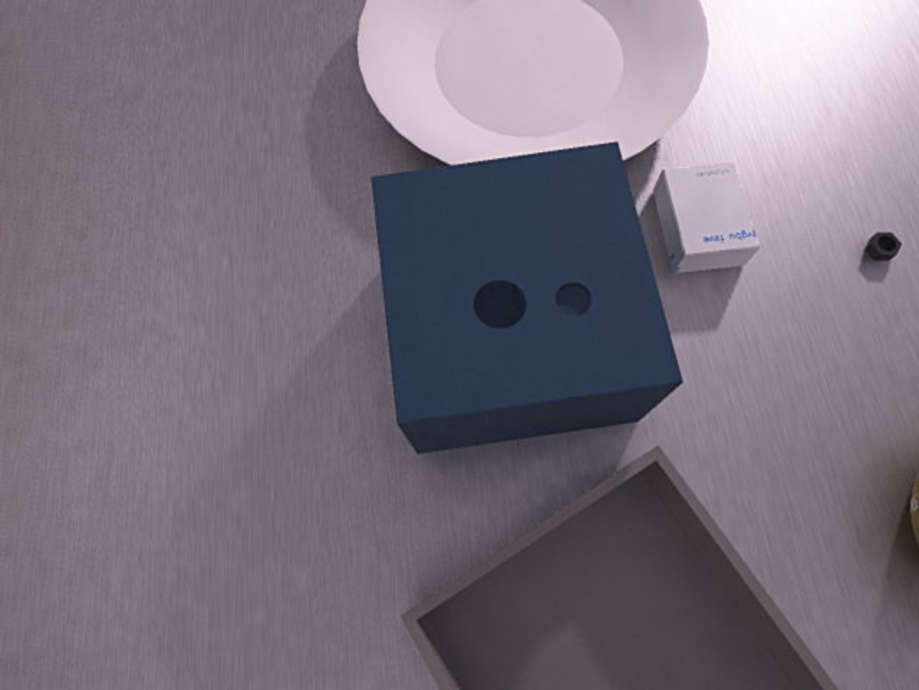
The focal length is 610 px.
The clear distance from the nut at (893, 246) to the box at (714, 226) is 0.063 meters.
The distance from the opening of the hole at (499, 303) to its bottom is 0.010 meters.
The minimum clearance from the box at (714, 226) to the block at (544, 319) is 0.035 meters.
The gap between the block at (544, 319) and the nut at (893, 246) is 0.136 meters.
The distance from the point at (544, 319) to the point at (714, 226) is 0.124 meters.
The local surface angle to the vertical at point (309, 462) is 90 deg.
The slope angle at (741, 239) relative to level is 0 deg.
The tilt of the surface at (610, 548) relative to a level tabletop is 0 deg.
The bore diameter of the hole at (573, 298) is 0.014 meters.
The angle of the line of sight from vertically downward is 19 deg.
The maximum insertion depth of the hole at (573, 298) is 0.004 meters.
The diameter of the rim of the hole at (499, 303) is 0.021 meters.
